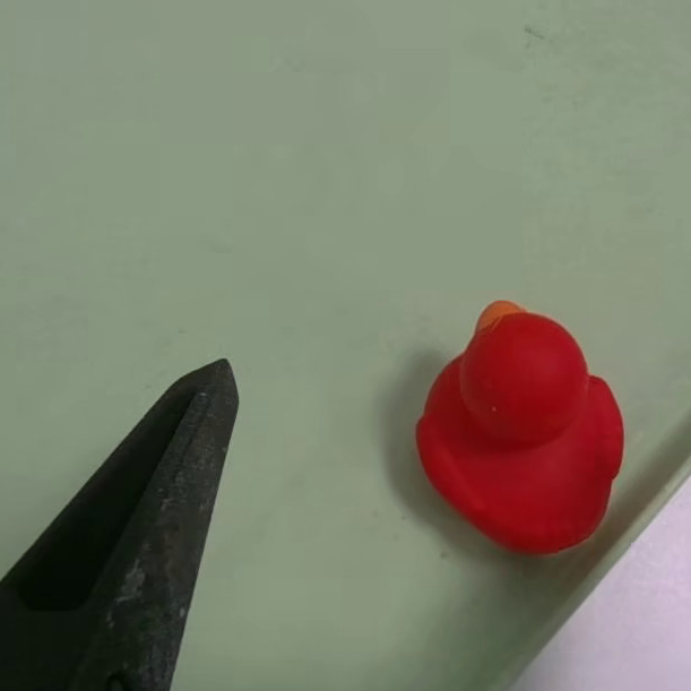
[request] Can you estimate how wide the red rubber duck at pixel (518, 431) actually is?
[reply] Close to 5 cm.
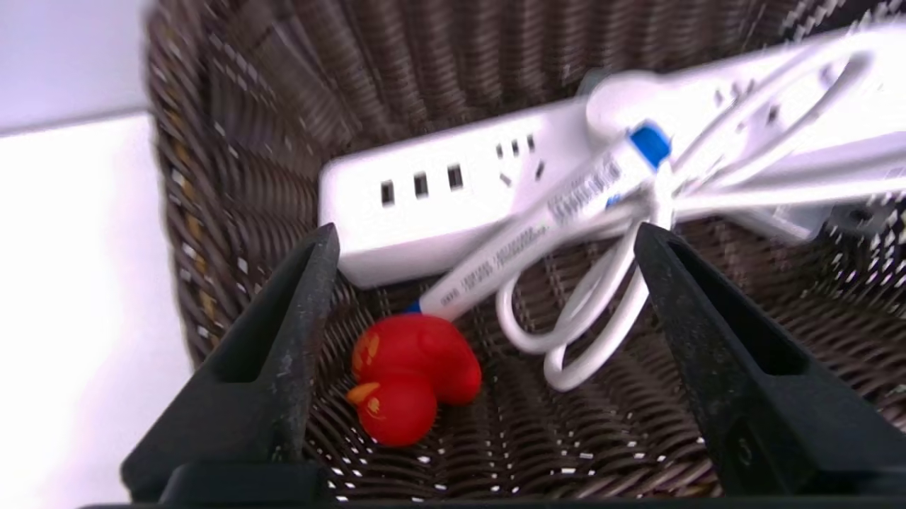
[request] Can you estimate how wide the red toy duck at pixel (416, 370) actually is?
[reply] Close to 5 cm.
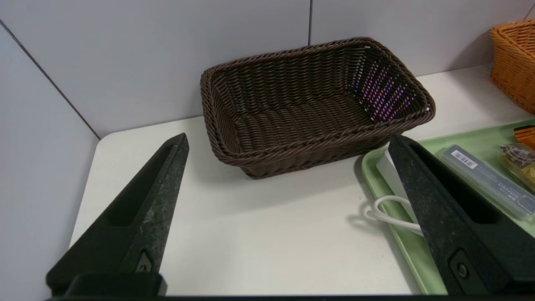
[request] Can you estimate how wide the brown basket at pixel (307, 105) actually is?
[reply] Close to 19 cm.
